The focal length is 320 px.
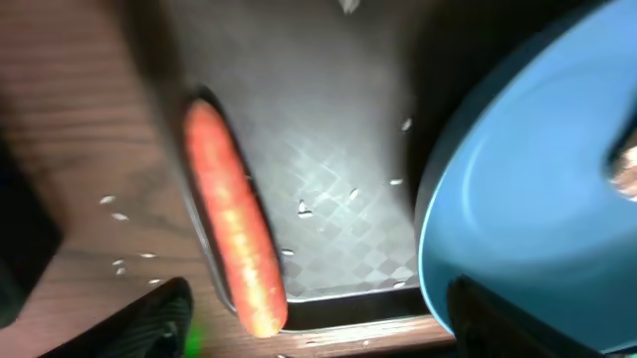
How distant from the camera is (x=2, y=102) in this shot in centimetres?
14.2

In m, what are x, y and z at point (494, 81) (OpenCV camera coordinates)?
(0.066, -0.037, 0.122)

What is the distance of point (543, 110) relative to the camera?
0.158 metres

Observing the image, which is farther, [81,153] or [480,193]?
[480,193]

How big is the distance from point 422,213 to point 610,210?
0.146 meters

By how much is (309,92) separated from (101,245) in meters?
0.147

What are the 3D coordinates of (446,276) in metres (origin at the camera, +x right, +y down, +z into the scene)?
(0.070, 0.054, 0.179)

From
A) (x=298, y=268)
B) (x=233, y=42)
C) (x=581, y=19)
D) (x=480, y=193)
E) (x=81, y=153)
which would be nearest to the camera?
(x=581, y=19)

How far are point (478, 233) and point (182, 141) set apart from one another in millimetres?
174

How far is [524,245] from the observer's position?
0.203 metres

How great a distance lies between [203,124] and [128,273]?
4.67 inches

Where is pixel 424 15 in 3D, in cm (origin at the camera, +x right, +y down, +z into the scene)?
(4.4, -6.9, 13.6)

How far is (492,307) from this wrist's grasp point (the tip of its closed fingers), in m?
0.046

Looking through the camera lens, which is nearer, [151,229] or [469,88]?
[469,88]

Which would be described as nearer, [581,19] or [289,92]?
[581,19]

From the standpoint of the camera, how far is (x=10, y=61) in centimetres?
13.4

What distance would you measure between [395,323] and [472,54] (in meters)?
0.187

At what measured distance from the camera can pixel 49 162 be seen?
15.7cm

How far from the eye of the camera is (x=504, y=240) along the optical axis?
0.199 m

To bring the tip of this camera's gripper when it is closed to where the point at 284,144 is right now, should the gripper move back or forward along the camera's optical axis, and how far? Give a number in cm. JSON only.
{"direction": "forward", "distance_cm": 6.5}

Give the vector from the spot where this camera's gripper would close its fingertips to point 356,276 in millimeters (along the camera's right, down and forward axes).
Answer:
(24, 29, 114)

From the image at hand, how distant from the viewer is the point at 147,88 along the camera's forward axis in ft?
0.468

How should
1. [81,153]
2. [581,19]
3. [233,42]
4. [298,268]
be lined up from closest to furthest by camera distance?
[581,19], [233,42], [81,153], [298,268]

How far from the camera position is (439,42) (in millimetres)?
141

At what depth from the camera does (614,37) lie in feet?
0.445

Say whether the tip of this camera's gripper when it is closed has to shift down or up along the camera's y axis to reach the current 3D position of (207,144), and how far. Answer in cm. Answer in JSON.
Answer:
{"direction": "up", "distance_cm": 4.9}
